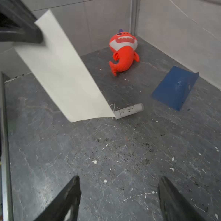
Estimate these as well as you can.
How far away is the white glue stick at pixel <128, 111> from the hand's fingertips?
301 mm
